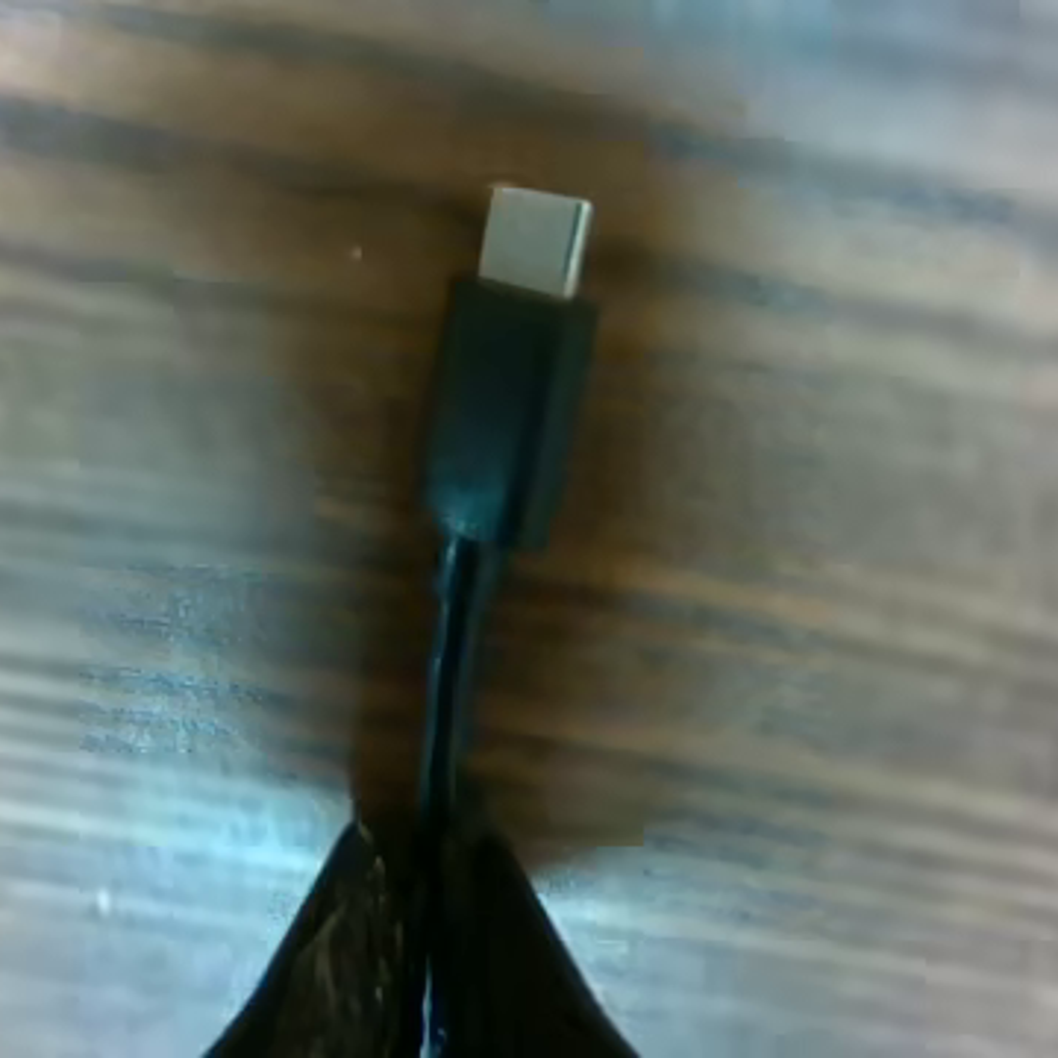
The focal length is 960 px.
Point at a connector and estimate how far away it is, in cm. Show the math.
Pixel: (518, 321)
Opposite edges: (479, 543), (544, 196)
Size in pixels = √((544 − 479)² + (543 − 196)²) = 353 px
Actual size ≈ 2.8 cm
Depth = focal length × actual size ÷ size in pixels = 960 × 2.8 ÷ 353 = 7.6 cm
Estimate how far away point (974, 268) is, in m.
0.077
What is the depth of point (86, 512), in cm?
8.7
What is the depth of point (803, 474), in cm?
8.4
